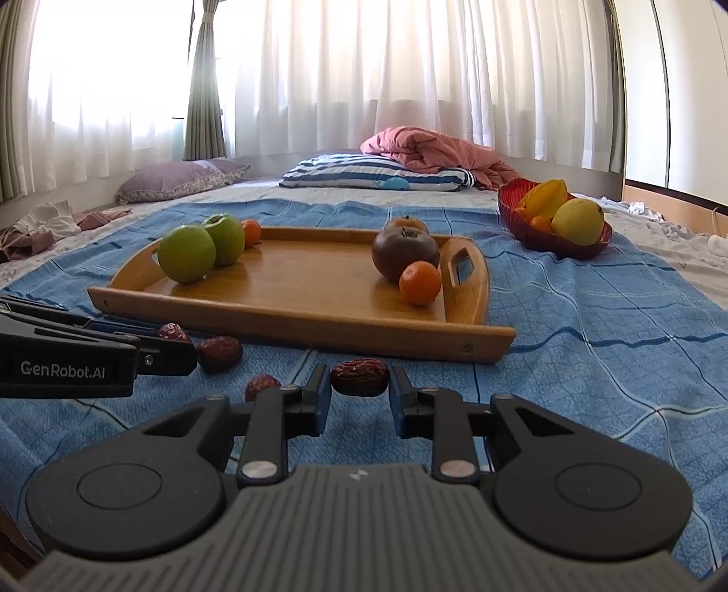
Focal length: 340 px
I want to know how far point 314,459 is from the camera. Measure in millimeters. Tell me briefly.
Maybe 139 millimetres.
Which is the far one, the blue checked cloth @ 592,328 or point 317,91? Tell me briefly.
The more distant is point 317,91.
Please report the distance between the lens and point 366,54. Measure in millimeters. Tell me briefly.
1437 millimetres.
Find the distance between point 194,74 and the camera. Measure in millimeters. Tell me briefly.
1379 millimetres, roughly.
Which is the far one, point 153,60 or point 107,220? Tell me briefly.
Looks like point 153,60.
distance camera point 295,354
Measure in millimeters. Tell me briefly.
220 millimetres, roughly.
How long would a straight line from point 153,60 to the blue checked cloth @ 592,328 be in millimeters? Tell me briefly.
approx 1996 millimetres
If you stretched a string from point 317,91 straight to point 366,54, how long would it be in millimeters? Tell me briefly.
approx 325 millimetres
